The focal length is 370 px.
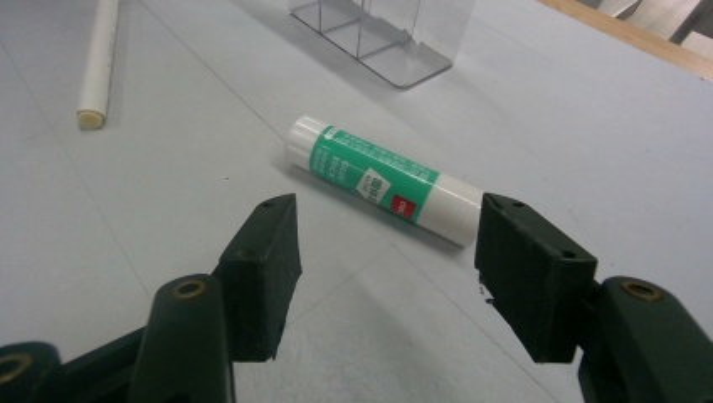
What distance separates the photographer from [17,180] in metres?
0.17

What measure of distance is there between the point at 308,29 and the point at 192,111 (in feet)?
0.39

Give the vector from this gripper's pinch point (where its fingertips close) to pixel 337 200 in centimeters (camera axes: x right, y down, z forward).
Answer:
(-1.8, -0.7, 6.6)

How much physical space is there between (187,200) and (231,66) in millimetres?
110

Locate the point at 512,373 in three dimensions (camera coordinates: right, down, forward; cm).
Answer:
(5.9, 6.5, 13.6)

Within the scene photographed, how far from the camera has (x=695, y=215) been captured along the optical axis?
19.4 cm

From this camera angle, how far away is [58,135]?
18.6cm

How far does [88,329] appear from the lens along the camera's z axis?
0.13m

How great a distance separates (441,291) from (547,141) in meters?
0.13

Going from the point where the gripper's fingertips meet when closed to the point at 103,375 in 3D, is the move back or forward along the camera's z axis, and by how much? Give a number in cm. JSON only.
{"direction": "back", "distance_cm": 5.2}

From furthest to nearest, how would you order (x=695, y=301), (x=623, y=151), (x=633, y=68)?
1. (x=633, y=68)
2. (x=623, y=151)
3. (x=695, y=301)

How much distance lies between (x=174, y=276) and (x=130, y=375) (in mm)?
92

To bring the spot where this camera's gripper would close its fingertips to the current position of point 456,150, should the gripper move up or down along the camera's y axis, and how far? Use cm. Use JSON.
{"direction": "up", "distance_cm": 3.5}

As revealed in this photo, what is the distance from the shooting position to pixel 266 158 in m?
0.19

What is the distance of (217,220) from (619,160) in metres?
0.23

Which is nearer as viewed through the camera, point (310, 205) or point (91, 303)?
point (91, 303)

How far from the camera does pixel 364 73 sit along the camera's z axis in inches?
9.68

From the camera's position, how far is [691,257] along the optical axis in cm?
17.7

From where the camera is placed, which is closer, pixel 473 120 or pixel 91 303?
pixel 91 303

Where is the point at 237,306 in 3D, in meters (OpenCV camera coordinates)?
(-0.023, 0.021, 0.071)

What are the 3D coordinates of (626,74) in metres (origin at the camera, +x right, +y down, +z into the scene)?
(0.206, -0.096, 0.276)

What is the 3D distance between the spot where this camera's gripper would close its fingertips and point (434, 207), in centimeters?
4.9

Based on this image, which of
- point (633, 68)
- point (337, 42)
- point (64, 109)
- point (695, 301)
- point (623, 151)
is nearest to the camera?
point (695, 301)

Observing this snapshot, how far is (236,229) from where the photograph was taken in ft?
0.53

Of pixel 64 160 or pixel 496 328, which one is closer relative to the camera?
pixel 496 328

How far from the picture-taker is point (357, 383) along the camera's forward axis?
5.10 inches

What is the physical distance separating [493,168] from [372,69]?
0.11m
